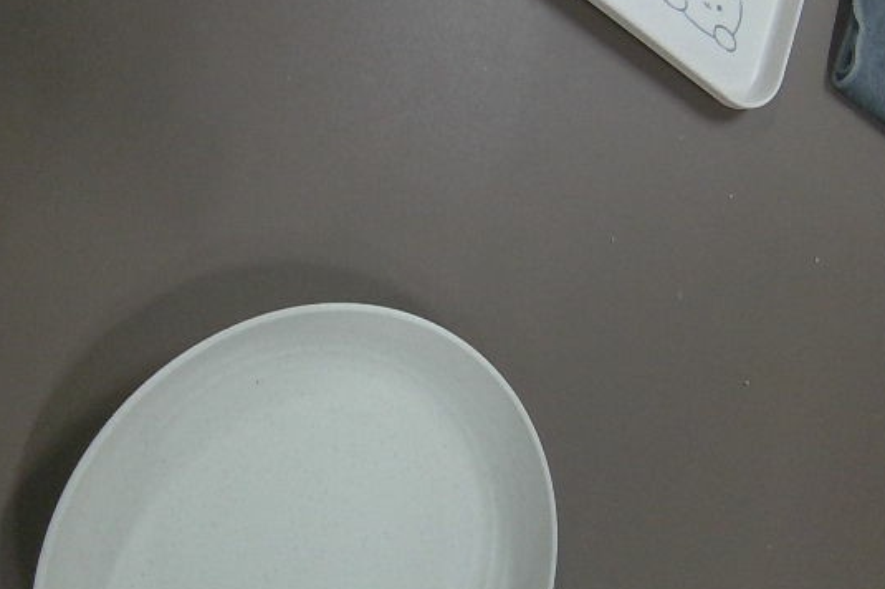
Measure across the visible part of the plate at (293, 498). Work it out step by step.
True size ≈ 20.3 cm
Edge pixels: (70, 478), (550, 478)
Apparent size = 550 - 70 = 480 px
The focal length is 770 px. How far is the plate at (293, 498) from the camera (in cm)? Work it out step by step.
Distance = focal length * true size / apparent size = 770 * 20.3 / 480 = 32.6 cm
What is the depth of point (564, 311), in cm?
39.2
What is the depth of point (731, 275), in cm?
45.8
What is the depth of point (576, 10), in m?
0.379
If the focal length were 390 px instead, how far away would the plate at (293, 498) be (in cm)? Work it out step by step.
Distance = focal length * true size / apparent size = 390 * 20.3 / 480 = 16.5 cm
